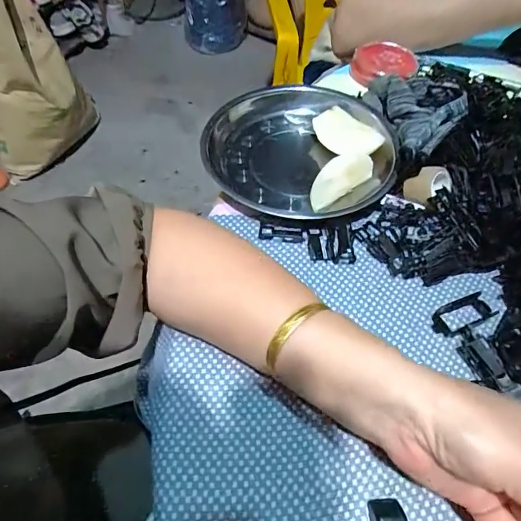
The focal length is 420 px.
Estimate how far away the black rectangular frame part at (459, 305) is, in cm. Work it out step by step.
Endpoints: (432, 328), (486, 303)
True size ≈ 4.7 cm
Apparent size = sqrt((486 - 432)^2 + (328 - 303)^2) = 60 px
Depth = focal length * true size / apparent size = 420 * 4.7 / 60 = 32.9 cm
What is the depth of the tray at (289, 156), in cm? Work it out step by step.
Endpoints: (200, 153), (397, 153)
True size ≈ 18.8 cm
Apparent size = 397 - 200 = 197 px
Depth = focal length * true size / apparent size = 420 * 18.8 / 197 = 40.1 cm
